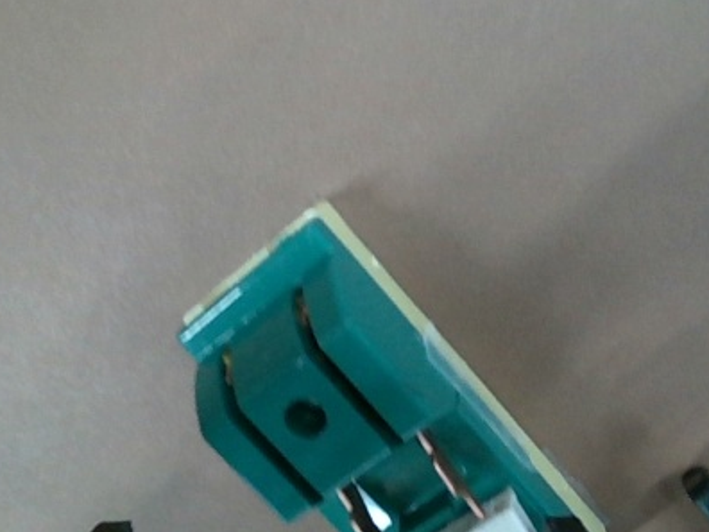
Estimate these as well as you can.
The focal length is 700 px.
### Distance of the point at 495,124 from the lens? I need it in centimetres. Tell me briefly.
Estimated at 16.5 centimeters.

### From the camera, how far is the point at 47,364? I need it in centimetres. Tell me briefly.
19.5 centimeters from the camera.

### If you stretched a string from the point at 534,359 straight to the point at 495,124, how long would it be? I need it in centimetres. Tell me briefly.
Somewhere around 6.1 centimeters.

